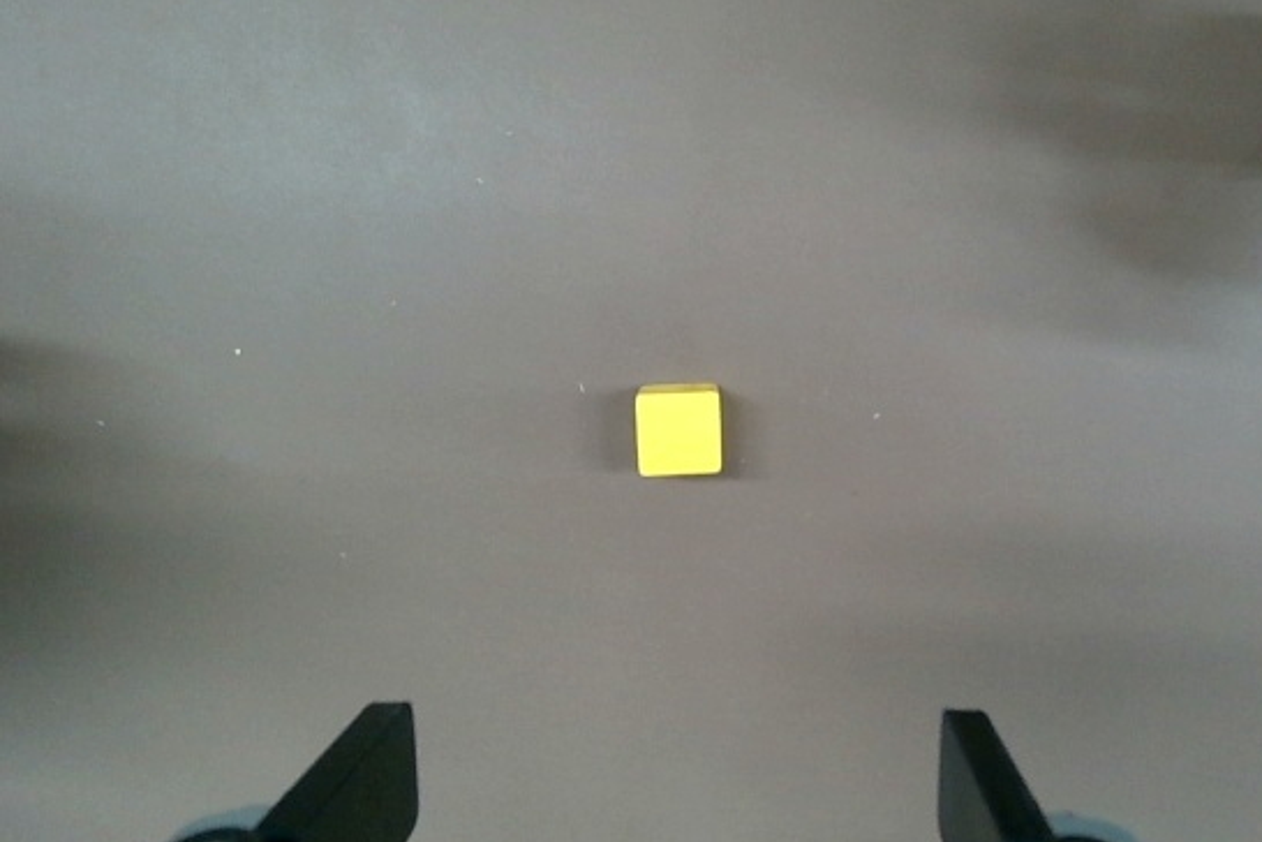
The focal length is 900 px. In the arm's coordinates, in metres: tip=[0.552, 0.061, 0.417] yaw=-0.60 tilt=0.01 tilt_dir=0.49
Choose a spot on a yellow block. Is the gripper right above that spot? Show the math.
Yellow block: at (676, 433)
Spot straight below the gripper: (717, 442)
Gap right in the picture ≈ -0.023 m
Gap up in the picture ≈ 0.006 m
Picture right, in the arm's axes = (cos(yaw), sin(yaw)) = (cos(-0.60), sin(-0.60)) = (0.825, -0.565)
Picture up, in the arm's axes = (-sin(yaw), cos(yaw)) = (0.565, 0.825)
Move = gap right × picture right + gap up × picture up = -0.023 × (0.825, -0.565) + 0.006 × (0.565, 0.825) = (-0.016, 0.018) m
Goal = tip + move = (0.552, 0.061) + (-0.016, 0.018) = (0.536, 0.079) m
Distance to move = √((-0.016)² + 0.018²) = 0.024 m
Lined up (within 0.02 m)? 0.024 ≥ 0.02, so no
